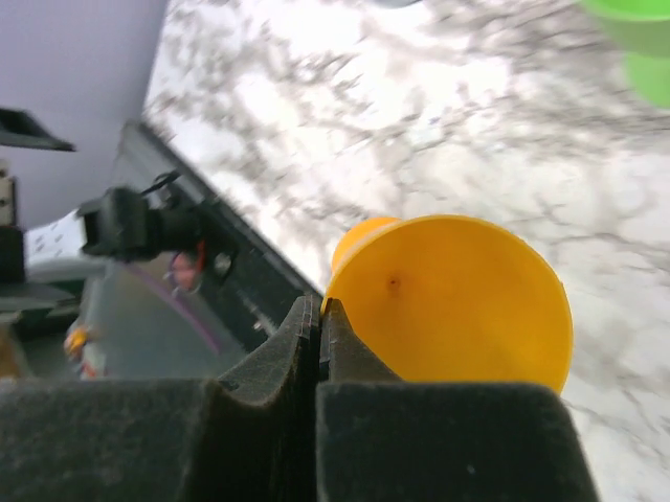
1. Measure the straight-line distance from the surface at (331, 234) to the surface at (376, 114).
About 13.0 centimetres.
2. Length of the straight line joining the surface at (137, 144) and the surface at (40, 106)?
About 14.6 centimetres.
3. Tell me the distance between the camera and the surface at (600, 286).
About 28.2 centimetres.
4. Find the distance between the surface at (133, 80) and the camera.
About 70.2 centimetres.
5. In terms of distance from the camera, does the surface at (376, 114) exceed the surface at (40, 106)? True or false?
False.
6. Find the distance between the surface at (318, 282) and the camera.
About 45.5 centimetres.
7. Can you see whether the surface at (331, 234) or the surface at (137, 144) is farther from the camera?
The surface at (137, 144).
